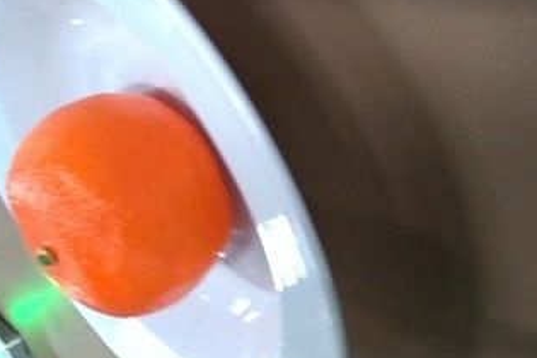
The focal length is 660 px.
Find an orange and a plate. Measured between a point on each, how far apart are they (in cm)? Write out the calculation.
Orange: pixel (123, 205), depth ≈ 19.1 cm
Plate: pixel (300, 338), depth ≈ 20.0 cm
Difference across the image ≈ 6.5 cm
Depth difference = 20.0 − 19.1 = 0.9 cm
Straight-line distance = √(difference across the image² + depth difference²) = √(6.5² + 0.9²) = 6.6 cm
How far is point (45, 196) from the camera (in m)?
0.20
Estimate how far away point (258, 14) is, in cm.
18.1
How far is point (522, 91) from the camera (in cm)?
13.8
